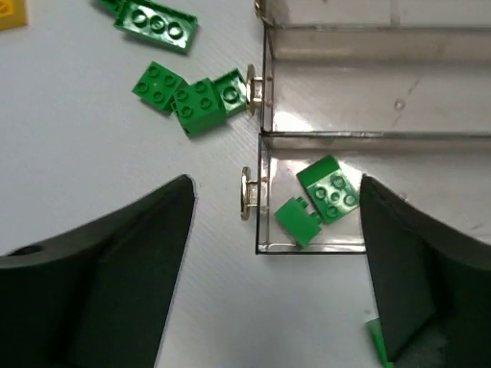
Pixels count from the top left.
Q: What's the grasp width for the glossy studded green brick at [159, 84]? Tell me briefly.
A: Around 3.1 cm, I'd say.
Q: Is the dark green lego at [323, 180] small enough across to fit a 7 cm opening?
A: yes
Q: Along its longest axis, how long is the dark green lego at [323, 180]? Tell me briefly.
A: I'd say 4.7 cm.
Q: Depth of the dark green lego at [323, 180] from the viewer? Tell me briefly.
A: 29.0 cm, roughly.
